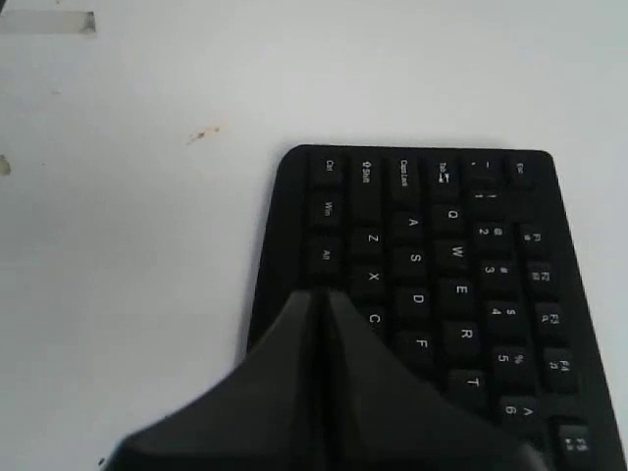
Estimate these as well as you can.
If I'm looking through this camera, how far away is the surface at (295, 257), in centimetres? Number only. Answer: 22.2
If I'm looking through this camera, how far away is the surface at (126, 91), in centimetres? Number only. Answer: 28.5
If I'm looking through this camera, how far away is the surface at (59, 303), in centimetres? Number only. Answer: 22.5
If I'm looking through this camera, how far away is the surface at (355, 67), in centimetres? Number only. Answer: 30.0
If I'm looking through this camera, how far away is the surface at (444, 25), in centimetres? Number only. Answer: 32.0
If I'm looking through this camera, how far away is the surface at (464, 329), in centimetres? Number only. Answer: 20.2
